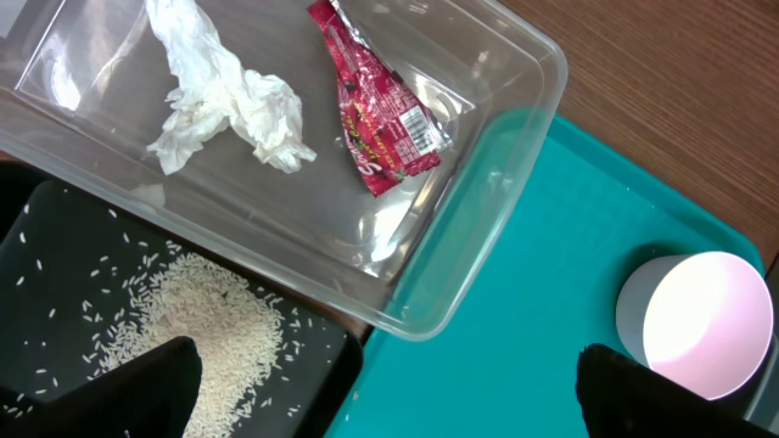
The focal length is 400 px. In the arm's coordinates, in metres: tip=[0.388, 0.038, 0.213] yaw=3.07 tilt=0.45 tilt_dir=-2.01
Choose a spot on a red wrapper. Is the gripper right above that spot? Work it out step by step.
Red wrapper: pixel (396, 138)
Spot straight below the gripper: (341, 252)
Error right in the picture ~ 0.038 m
Error up in the picture ~ 0.086 m
Picture right, in the arm's axes = (cos(yaw), sin(yaw)) = (cos(3.07), sin(3.07)) = (-0.997, 0.072)
Picture up, in the arm's axes = (-sin(yaw), cos(yaw)) = (-0.072, -0.997)
Move = error right * picture right + error up * picture up = 0.038 * (-0.997, 0.072) + 0.086 * (-0.072, -0.997) = (-0.044, -0.083) m
Goal = tip + move = (0.388, 0.038) + (-0.044, -0.083) = (0.344, -0.045) m
Length of the move = sqrt((-0.044)**2 + (-0.083)**2) = 0.094 m
Lined up (within 0.02 m)? 0.094 >= 0.02, so no
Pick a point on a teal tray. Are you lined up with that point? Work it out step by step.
Teal tray: pixel (477, 382)
Spot straight below the gripper: (341, 252)
Error right in the picture ~ 0.115 m
Error up in the picture ~ -0.113 m
Picture right, in the arm's axes = (cos(yaw), sin(yaw)) = (cos(3.07), sin(3.07)) = (-0.997, 0.072)
Picture up, in the arm's axes = (-sin(yaw), cos(yaw)) = (-0.072, -0.997)
Move = error right * picture right + error up * picture up = 0.115 * (-0.997, 0.072) + (-0.113) * (-0.072, -0.997) = (-0.107, 0.121) m
Goal = tip + move = (0.388, 0.038) + (-0.107, 0.121) = (0.281, 0.159) m
Length of the move = sqrt((-0.107)**2 + 0.121**2) = 0.162 m
Lined up (within 0.02 m)? 0.162 >= 0.02, so no
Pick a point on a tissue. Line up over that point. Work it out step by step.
Tissue: pixel (225, 96)
Spot straight below the gripper: (341, 252)
Error right in the picture ~ -0.074 m
Error up in the picture ~ 0.104 m
Picture right, in the arm's axes = (cos(yaw), sin(yaw)) = (cos(3.07), sin(3.07)) = (-0.997, 0.072)
Picture up, in the arm's axes = (-sin(yaw), cos(yaw)) = (-0.072, -0.997)
Move = error right * picture right + error up * picture up = -0.074 * (-0.997, 0.072) + 0.104 * (-0.072, -0.997) = (0.066, -0.109) m
Goal = tip + move = (0.388, 0.038) + (0.066, -0.109) = (0.454, -0.071) m
Length of the move = sqrt(0.066**2 + (-0.109)**2) = 0.127 m
Lined up already (within 0.02 m)? 0.127 >= 0.02, so no
